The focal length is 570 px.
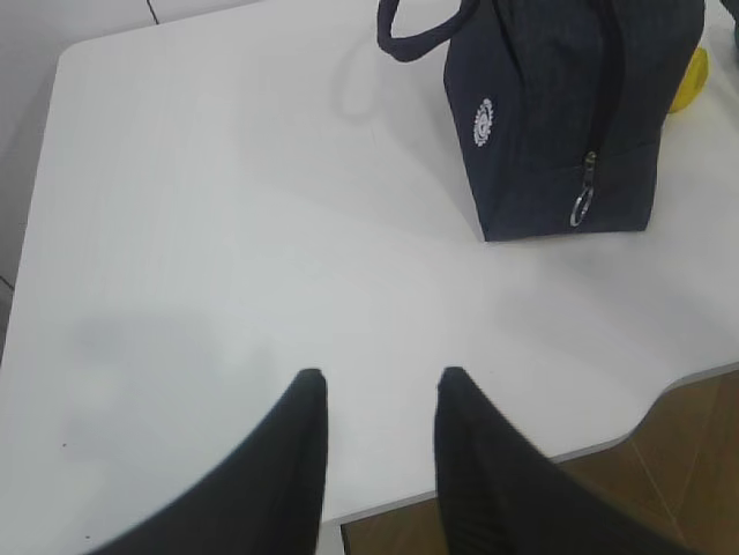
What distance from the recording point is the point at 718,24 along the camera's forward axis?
562mm

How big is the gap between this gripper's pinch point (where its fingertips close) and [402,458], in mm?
251

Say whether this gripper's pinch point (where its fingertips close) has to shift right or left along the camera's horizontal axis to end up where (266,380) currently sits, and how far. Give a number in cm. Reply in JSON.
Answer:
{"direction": "left", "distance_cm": 7.4}

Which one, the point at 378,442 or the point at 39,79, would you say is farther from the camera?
the point at 39,79

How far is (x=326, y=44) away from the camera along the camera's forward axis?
617mm

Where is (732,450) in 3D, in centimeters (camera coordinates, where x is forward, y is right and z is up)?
(83.7, 53.1, -28.0)

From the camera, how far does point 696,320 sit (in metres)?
0.387

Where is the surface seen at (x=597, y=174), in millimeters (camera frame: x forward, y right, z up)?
(389, 155, 58)

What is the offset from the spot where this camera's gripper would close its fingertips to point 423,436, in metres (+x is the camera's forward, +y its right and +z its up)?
(0.241, 0.031, -0.077)

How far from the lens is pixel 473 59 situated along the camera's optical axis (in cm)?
43.4

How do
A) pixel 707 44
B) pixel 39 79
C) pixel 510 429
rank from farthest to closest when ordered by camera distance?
pixel 39 79, pixel 707 44, pixel 510 429

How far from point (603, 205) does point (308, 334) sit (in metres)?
0.232

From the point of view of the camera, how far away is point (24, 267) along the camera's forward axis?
1.569 feet

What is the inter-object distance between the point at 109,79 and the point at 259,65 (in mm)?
166

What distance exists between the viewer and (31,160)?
705 mm

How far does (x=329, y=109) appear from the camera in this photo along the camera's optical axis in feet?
1.821

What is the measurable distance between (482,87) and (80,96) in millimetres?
436

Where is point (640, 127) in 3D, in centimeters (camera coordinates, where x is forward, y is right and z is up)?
(37.0, 17.5, 8.5)

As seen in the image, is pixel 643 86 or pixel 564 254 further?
pixel 564 254

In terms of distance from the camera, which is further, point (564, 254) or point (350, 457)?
point (564, 254)

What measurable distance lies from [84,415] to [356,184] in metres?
0.271

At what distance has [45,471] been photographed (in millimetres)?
374

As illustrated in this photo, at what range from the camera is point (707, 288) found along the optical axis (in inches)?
15.74

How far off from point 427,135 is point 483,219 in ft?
0.395

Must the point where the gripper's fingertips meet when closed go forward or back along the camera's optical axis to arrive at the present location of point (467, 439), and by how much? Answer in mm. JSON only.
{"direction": "back", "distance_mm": 32}

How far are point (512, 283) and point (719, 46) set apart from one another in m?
0.339

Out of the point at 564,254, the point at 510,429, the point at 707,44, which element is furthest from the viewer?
the point at 707,44
